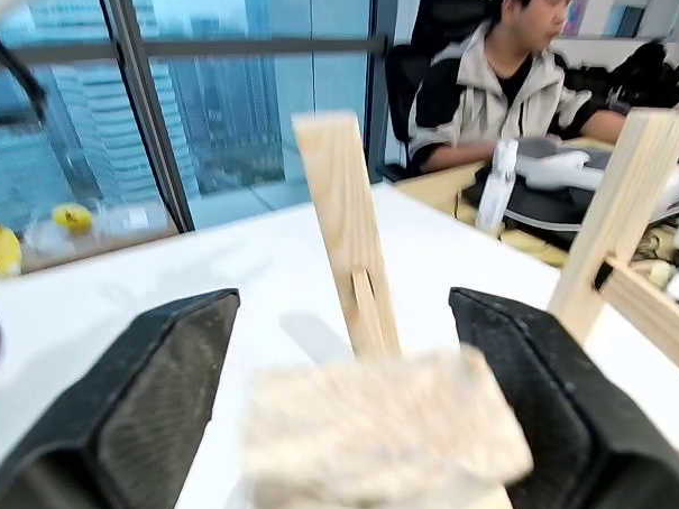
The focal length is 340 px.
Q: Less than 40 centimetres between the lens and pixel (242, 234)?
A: no
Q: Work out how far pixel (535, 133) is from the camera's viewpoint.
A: 113.4 centimetres
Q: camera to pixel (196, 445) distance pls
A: 7.3 centimetres
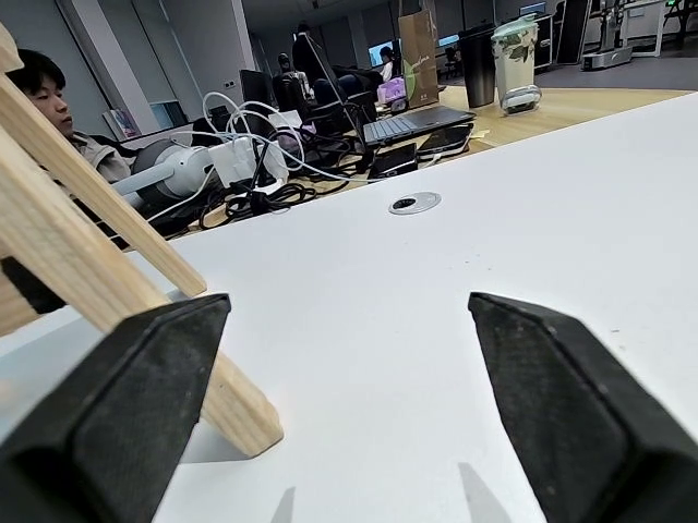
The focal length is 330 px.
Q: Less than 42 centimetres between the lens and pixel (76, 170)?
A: yes
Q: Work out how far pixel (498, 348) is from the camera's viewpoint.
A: 8.3 centimetres
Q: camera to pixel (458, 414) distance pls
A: 14.2 centimetres
